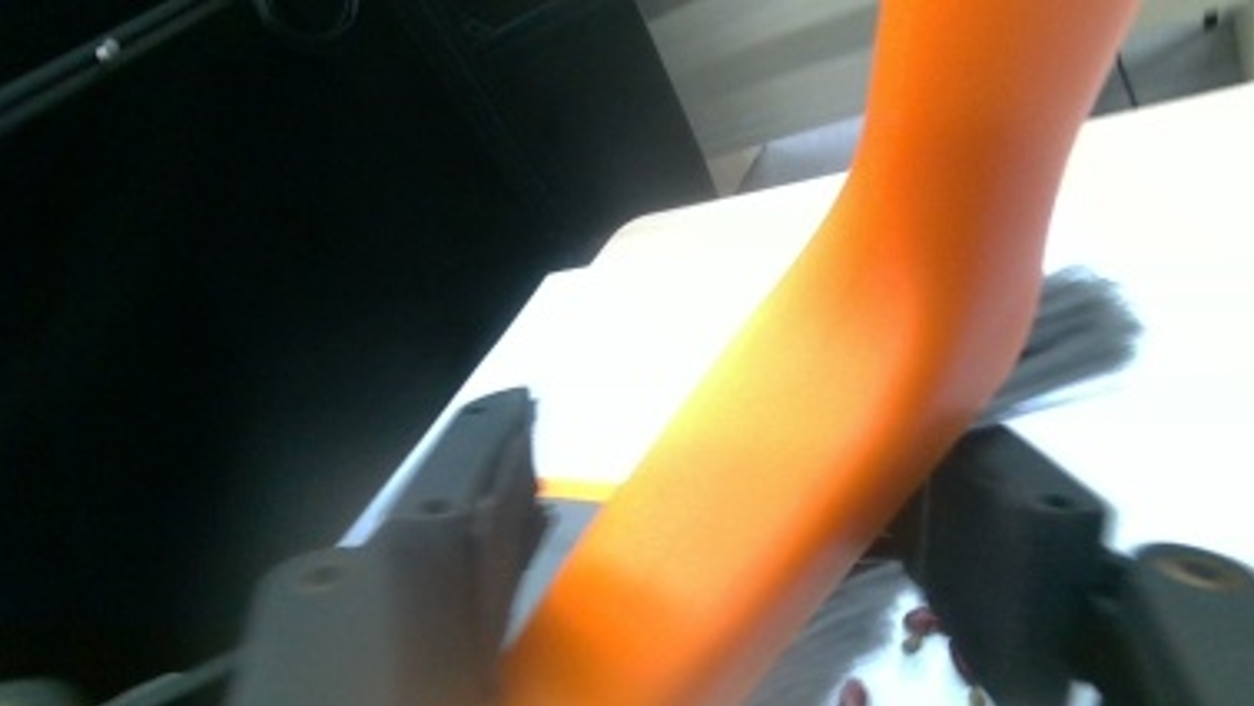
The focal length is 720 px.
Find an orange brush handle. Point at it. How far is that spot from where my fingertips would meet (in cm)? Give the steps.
Where the fingertips would meet: at (702, 438), depth ≈ 11.2 cm
Orange brush handle: at (864, 366), depth ≈ 8.0 cm
Ahead = object depth − fingertip depth = 8.0 − 11.2 = -3.2 cm
Right of the fingertips ≈ 1.5 cm
Down from the fingertips ≈ -1.0 cm
Total distance = √(ahead² + right² + down²) = √((-3.2)² + 1.5² + (-1.0)²) = 3.7 cm
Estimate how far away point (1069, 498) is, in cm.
7.3
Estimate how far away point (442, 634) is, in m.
0.07
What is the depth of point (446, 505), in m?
0.07
